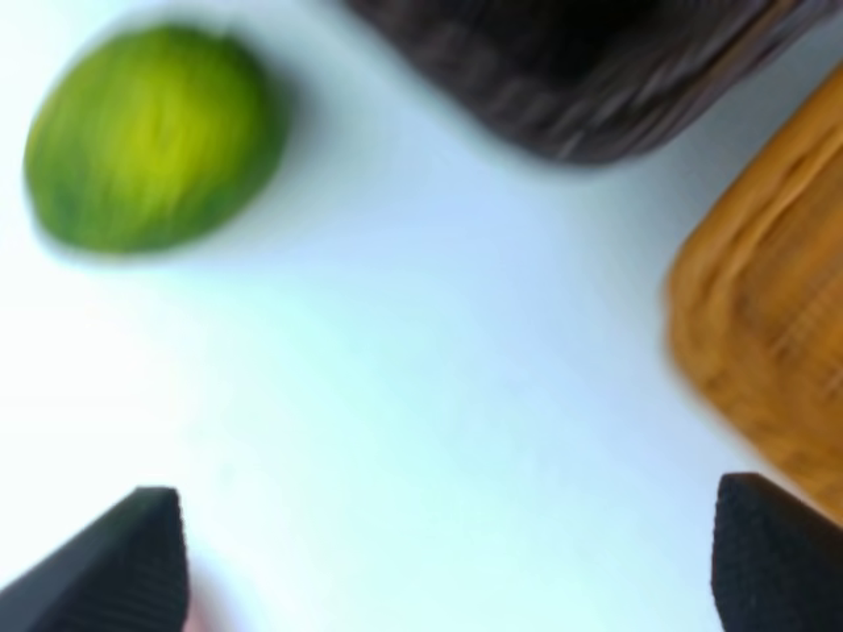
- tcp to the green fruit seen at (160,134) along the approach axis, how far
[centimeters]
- 12 centimeters from the fingertips.
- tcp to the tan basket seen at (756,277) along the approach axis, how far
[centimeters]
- 17 centimeters from the fingertips.
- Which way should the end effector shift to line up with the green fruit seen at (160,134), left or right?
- Left for the green fruit seen at (160,134).
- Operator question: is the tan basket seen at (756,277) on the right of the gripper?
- Yes
